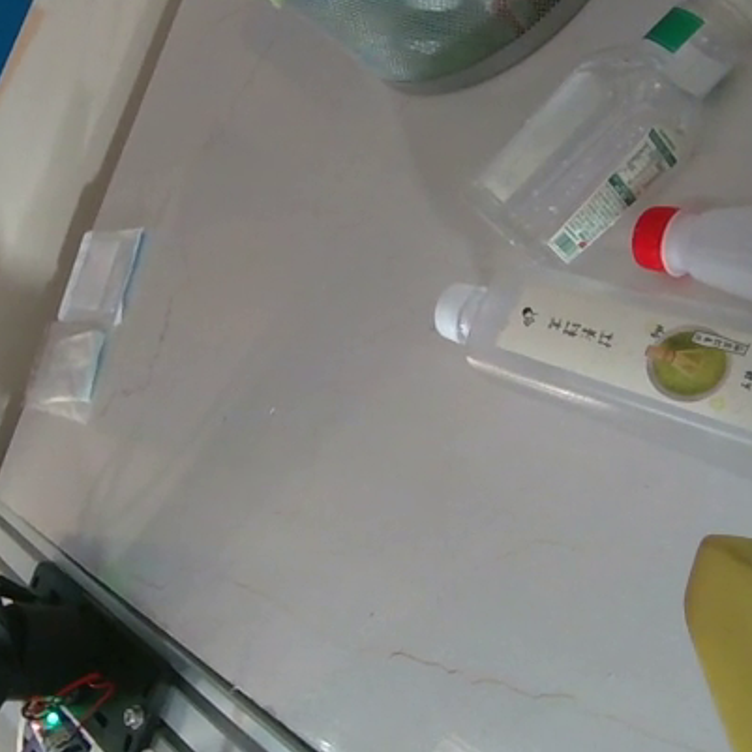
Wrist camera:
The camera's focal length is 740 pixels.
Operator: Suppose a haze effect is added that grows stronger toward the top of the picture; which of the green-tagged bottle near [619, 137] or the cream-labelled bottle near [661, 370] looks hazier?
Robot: the green-tagged bottle
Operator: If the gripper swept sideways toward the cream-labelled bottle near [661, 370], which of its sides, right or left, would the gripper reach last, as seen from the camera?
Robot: right
